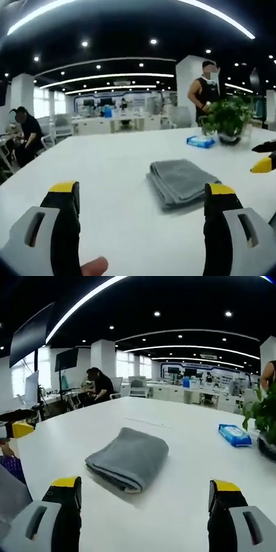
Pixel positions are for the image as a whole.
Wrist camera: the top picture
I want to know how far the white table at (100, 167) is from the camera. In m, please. Roughly 0.486 metres from the viewpoint.
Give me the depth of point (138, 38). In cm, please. The depth is 243.5 centimetres.
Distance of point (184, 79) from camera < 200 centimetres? no
